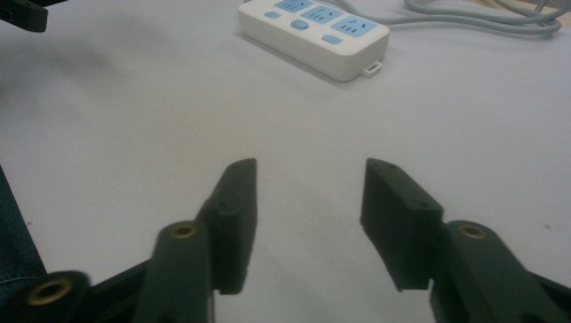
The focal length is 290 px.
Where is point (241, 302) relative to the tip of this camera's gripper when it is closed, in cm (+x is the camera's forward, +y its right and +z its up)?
(4.5, -3.2, -6.7)

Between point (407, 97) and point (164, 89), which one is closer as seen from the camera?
point (407, 97)

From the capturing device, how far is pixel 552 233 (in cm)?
17.3

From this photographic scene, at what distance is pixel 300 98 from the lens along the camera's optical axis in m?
0.263

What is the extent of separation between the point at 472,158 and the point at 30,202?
12.58 inches

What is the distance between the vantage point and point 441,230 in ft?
0.229

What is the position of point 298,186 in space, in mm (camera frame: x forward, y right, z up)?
(203, 10, -17)

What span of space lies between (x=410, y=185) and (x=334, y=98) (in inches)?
7.48

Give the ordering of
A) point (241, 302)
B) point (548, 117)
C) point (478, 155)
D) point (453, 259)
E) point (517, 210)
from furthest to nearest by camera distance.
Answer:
point (548, 117), point (478, 155), point (517, 210), point (241, 302), point (453, 259)

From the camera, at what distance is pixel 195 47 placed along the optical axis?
1.096ft

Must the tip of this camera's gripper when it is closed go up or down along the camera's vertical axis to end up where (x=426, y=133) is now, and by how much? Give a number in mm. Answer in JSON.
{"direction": "up", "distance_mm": 31}

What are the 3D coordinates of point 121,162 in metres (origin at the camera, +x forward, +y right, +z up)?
(0.227, -0.127, 0.000)

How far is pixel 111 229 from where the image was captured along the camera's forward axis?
190 mm

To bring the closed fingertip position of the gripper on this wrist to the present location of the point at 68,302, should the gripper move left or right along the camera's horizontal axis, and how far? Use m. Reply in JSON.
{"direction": "left", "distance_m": 0.049}

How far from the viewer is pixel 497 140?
221mm

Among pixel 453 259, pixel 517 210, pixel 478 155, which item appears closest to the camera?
pixel 453 259

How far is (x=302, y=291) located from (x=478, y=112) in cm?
20.6

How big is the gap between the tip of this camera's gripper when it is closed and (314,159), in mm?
107

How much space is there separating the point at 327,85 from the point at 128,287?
0.801 ft

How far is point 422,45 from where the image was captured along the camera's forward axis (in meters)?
0.311

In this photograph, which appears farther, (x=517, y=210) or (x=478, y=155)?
(x=478, y=155)

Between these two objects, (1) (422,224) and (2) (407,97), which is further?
(2) (407,97)

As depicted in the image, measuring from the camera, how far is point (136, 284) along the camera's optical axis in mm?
64

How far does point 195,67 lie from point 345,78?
15.5 cm

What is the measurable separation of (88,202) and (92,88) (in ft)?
0.485

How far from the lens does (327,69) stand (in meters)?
0.275

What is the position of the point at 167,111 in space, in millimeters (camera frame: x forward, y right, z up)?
(264, -105, 47)
